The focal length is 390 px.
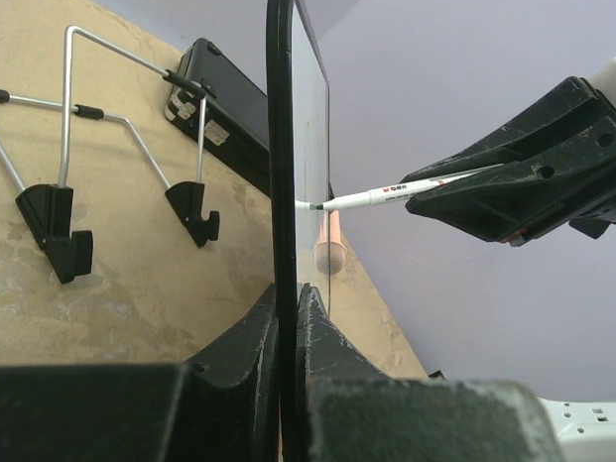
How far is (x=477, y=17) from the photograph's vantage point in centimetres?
69.0

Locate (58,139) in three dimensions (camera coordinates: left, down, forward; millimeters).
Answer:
(217, -80, 337)

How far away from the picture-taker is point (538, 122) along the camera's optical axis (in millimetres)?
234

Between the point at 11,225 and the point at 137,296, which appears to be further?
the point at 137,296

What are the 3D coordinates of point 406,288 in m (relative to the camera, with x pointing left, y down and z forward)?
(-0.192, 0.113, 0.750)

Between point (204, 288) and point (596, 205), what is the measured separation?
0.330 meters

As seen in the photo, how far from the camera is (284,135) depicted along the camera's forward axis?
10.2 cm

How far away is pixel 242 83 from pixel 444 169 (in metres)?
0.473

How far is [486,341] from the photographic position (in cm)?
67.9

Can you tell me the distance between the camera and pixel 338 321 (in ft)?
1.816

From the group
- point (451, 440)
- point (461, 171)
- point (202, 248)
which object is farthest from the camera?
point (202, 248)

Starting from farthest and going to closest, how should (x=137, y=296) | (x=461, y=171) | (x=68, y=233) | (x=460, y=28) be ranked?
(x=460, y=28), (x=137, y=296), (x=68, y=233), (x=461, y=171)

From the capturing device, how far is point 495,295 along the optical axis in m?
0.673

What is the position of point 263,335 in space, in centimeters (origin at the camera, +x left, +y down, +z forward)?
(1.1, 2.6, 9.4)

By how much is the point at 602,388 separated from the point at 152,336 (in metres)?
0.681

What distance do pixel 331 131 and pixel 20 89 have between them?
1.909 ft

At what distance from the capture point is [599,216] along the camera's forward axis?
0.961 ft

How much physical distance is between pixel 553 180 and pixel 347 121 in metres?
0.624

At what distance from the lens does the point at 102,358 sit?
0.849ft

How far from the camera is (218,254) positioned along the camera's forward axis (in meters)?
0.424

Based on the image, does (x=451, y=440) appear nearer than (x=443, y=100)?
Yes

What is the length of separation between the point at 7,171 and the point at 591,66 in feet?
2.541
